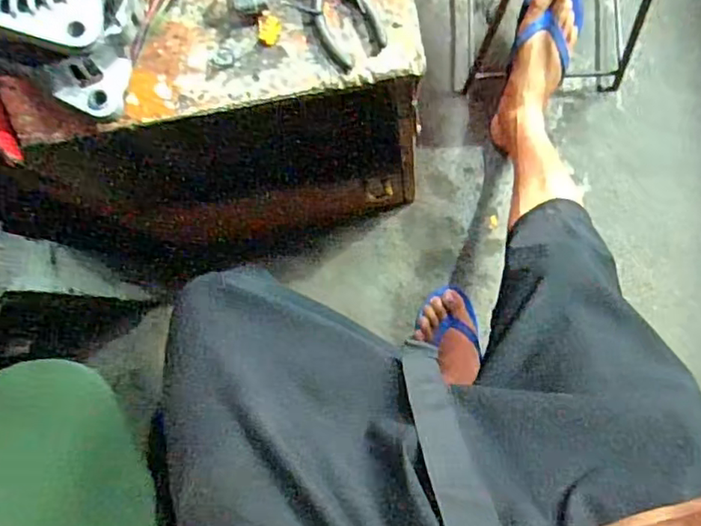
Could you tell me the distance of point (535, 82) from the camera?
2.990 ft

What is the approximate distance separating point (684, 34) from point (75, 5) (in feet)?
3.236

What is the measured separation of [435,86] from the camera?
3.473 ft

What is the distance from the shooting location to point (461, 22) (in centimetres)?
106.9

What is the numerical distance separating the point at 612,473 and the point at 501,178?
0.702m

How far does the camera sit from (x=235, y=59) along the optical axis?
1.826 feet

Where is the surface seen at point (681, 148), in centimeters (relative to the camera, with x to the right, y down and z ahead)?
(57.8, -19.5, 99.6)

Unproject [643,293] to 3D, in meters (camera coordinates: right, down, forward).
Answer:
(0.520, 0.057, 0.996)

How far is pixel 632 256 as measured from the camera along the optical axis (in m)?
1.007

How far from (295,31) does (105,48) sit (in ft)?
0.519

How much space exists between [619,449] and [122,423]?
61.5cm

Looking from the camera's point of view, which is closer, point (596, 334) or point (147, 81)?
point (596, 334)

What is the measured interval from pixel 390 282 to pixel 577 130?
42.8 centimetres

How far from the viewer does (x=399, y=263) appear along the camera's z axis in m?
0.998

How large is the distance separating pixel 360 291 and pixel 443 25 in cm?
49.8

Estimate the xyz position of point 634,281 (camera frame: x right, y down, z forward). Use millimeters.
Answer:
(506, 36, 1002)

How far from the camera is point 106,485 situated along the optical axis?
2.523 ft

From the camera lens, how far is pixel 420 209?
1020 millimetres

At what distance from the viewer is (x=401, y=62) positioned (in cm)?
53.7
